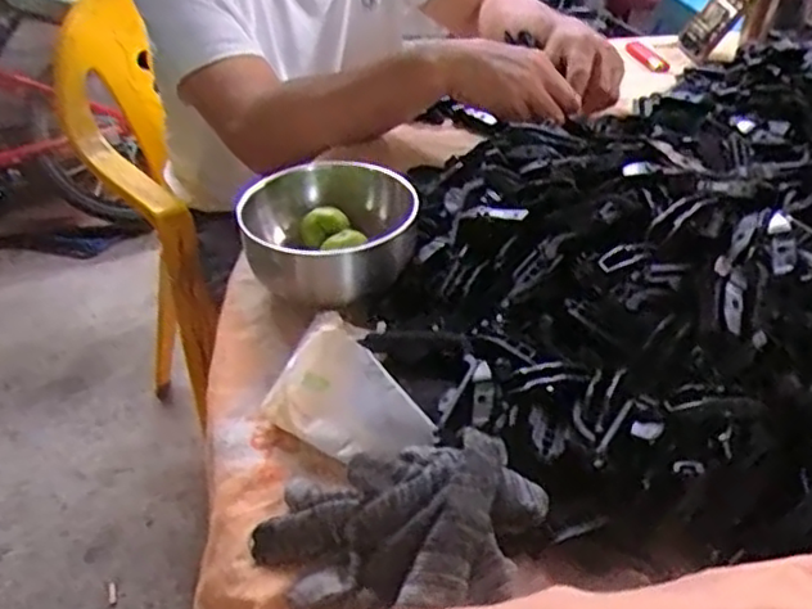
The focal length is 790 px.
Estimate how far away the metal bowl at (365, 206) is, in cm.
57.3
